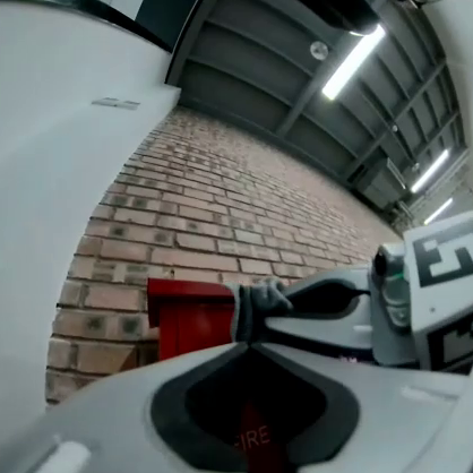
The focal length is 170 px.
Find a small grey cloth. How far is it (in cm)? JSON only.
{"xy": [258, 301], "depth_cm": 15.3}
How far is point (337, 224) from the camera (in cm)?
114.1
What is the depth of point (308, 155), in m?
2.067
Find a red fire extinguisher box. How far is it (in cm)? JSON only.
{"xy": [192, 314], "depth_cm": 16.3}
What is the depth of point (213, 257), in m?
0.473
